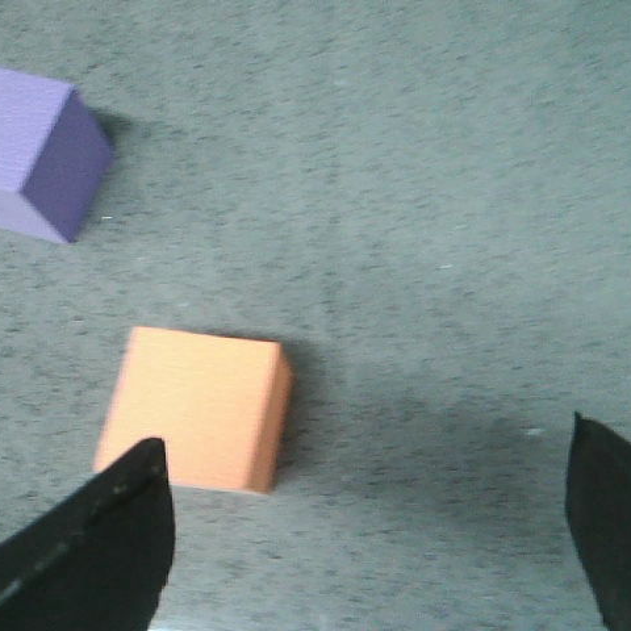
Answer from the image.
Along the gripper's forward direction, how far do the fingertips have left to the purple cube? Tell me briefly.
Approximately 7.9 in.
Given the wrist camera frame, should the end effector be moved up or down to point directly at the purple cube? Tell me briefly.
Needs to go up.
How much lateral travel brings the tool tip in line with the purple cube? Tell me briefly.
Approximately 6.1 in left.
